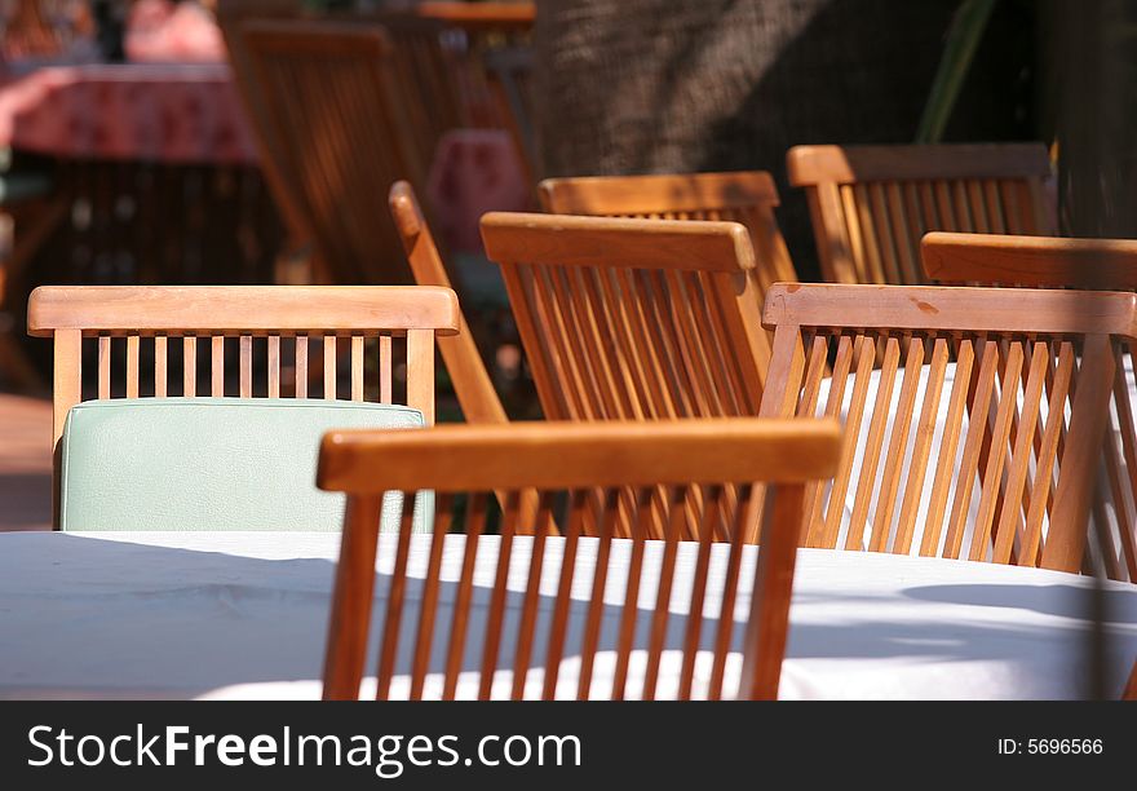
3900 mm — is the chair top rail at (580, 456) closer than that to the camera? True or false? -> true
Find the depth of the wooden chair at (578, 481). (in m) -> I'd estimate 2.352 m.
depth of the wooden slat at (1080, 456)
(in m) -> I'd say 3.282 m.
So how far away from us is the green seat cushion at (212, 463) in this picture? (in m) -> The camera is 3.630 m from the green seat cushion at (212, 463).
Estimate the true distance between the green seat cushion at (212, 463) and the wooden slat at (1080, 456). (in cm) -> 108.7 cm or so.
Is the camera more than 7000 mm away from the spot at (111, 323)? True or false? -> false
